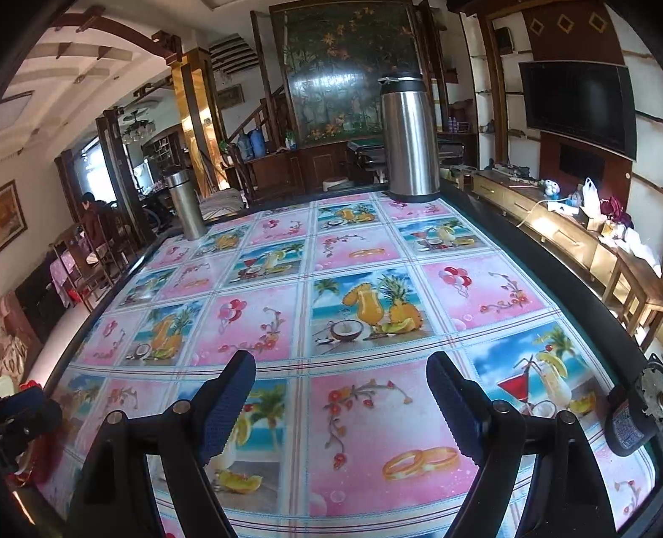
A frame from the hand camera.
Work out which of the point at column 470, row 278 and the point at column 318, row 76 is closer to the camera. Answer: the point at column 470, row 278
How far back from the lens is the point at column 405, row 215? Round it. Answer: 20 inches
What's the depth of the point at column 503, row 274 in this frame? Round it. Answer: 12 inches
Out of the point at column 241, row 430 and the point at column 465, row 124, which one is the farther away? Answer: the point at column 465, row 124
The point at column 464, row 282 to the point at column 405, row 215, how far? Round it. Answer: 10 inches
